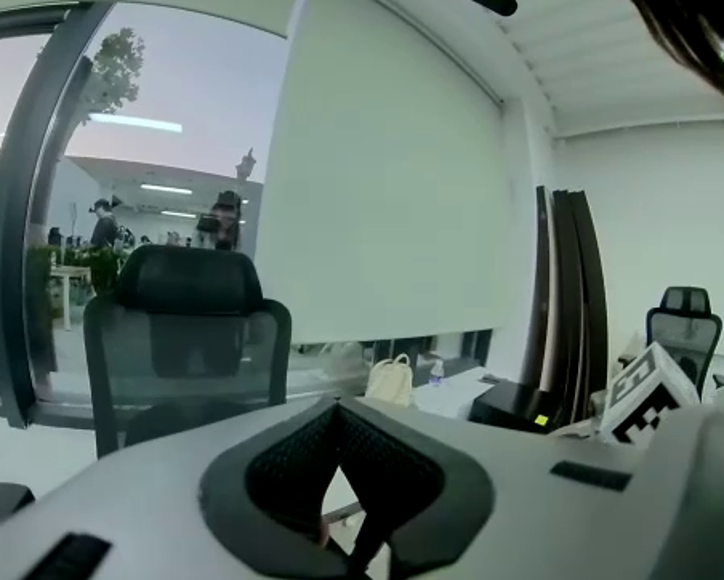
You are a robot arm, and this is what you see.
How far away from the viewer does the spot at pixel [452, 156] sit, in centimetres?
About 124.3 cm
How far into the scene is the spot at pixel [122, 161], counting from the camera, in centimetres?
About 47.4 cm
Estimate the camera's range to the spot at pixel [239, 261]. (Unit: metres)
About 0.581 m
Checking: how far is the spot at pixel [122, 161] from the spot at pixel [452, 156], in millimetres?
About 1522 mm
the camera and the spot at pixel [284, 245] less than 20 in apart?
No
